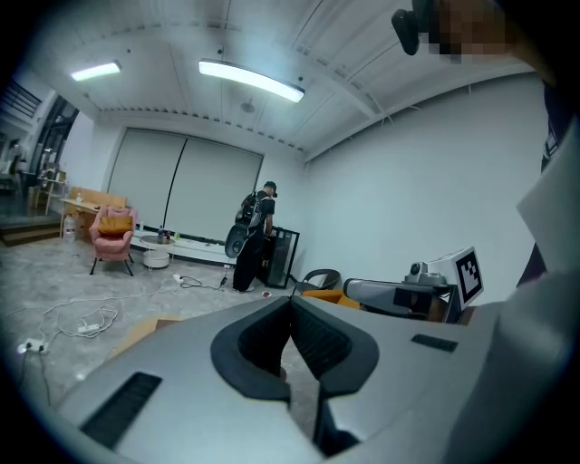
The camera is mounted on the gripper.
1. For this image, determine the depth of the surface at (181, 274). [centimetres]
approximately 195 centimetres
2. Am I right that the surface at (308, 289) is closer to the camera than the surface at (242, 273), or not?
yes
3. Can you measure the surface at (181, 274) to the surface at (173, 294) in centimetres?
approximately 69 centimetres
4. How distant is the surface at (326, 230) from the surface at (308, 289) in centimetres?
approximately 105 centimetres
